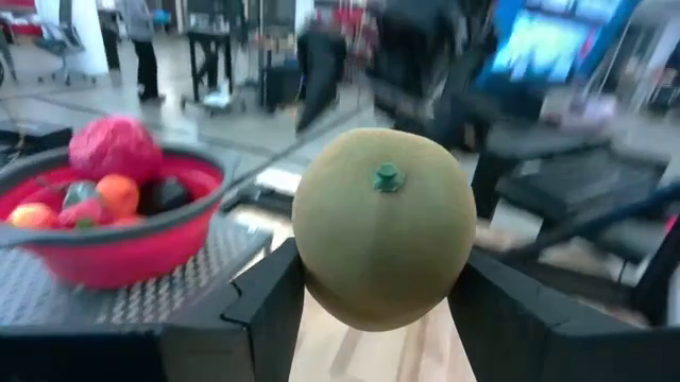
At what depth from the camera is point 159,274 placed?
308 mm

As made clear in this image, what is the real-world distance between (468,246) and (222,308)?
5.9 cm

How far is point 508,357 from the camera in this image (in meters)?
0.070

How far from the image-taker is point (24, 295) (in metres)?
0.282

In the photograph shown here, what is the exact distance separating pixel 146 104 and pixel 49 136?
5.416ft

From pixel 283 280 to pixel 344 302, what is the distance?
0.020 m

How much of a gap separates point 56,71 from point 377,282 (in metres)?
6.224

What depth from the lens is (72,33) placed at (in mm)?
4504

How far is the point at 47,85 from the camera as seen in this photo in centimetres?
428.6

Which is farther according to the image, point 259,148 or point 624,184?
point 259,148

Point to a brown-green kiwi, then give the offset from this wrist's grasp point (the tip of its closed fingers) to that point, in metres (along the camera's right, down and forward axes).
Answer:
[384,229], offset (0.000, -0.011, -0.028)

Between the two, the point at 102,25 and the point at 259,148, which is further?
the point at 102,25

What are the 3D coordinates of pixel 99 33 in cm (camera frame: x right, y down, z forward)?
(-327.8, -216.4, 457.4)

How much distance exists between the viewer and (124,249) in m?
0.266

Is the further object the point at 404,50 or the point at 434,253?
the point at 404,50

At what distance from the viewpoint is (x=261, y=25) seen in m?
4.208

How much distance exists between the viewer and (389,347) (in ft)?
1.427

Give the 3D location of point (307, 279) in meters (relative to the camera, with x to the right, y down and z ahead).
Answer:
(-0.010, 0.023, 0.094)
